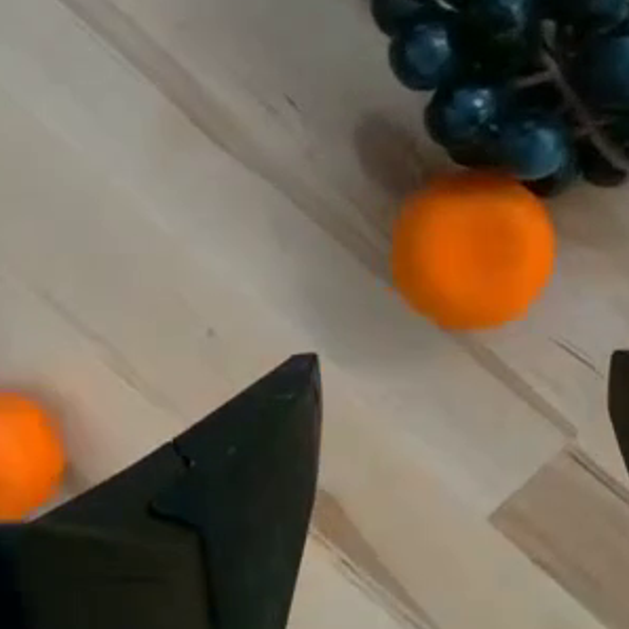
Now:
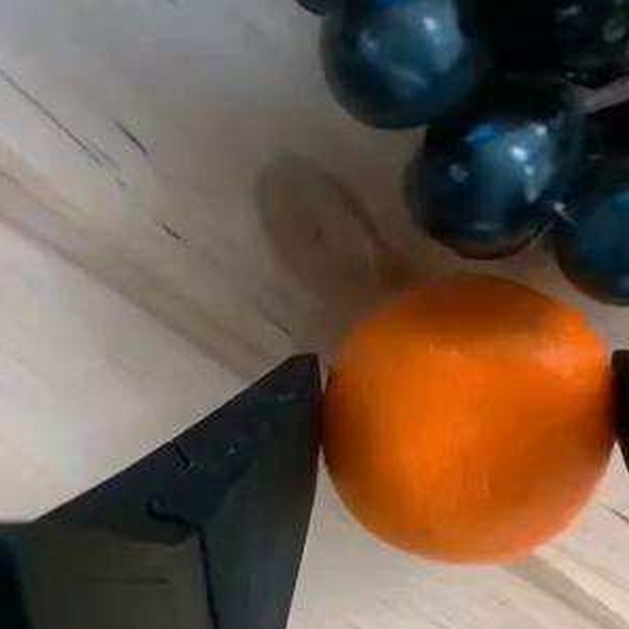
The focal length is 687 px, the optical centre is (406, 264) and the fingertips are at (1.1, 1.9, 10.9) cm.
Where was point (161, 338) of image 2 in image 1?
[300, 218]
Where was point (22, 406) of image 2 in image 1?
[226, 255]
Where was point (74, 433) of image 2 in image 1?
[251, 273]
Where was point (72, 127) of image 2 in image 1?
[262, 97]
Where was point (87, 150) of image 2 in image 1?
[268, 109]
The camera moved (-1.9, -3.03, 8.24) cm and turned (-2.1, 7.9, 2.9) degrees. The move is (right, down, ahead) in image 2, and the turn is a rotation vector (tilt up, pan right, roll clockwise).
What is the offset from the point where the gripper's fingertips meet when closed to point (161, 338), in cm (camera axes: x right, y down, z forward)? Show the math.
Same point in image 1: (300, 218)
Lens distortion: small
Without the rotation = (300, 218) rotated by (2.1, -7.9, -2.9) degrees = (197, 199)
Parallax in y = 199 − 338 = -139 px
Pixels from centre = 199 − 264 = -65 px
Depth = (focal length × move down − pixels from centre × move ahead) ÷ parallax = (687 × (-3.03) − (-65) × 8.24) ÷ (-139) = (-2081.61 − (-535.6)) ÷ (-139) = -1546.01 ÷ (-139) = 11.1 cm
Right of the camera = (x − centre x) × depth ÷ focal length = (161 − 406) × 11.1 ÷ 687 = -4.0 cm
Down from the camera = (y − centre y) × depth ÷ focal length = (338 − 264) × 11.1 ÷ 687 = 1.2 cm
From the fingertips = (right, down, depth) − fingertips = (-4.0, 1.2, 11.1) − (1.1, 1.9, 10.9) = (-5.1, -0.7, 0.2) cm
If I closed now, would that point be between the fingertips? no
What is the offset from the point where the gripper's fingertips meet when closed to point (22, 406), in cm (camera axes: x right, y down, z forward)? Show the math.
Same point in image 1: (226, 255)
Lens distortion: small
Without the rotation = (226, 255) rotated by (2.1, -7.9, -2.9) degrees = (119, 241)
Parallax in y = 241 − 406 = -165 px
Pixels from centre = 241 − 264 = -23 px
Depth = (focal length × move down − pixels from centre × move ahead) ÷ parallax = (687 × (-3.03) − (-23) × 8.24) ÷ (-165) = (-2081.61 − (-189.52)) ÷ (-165) = -1892.09 ÷ (-165) = 11.5 cm
Right of the camera = (x − centre x) × depth ÷ focal length = (22 − 406) × 11.5 ÷ 687 = -6.4 cm
Down from the camera = (y − centre y) × depth ÷ focal length = (406 − 264) × 11.5 ÷ 687 = 2.4 cm
From the fingertips = (right, down, depth) − fingertips = (-6.4, 2.4, 11.5) − (1.1, 1.9, 10.9) = (-7.5, 0.5, 0.6) cm
If I closed now, would that point be between the fingertips? no
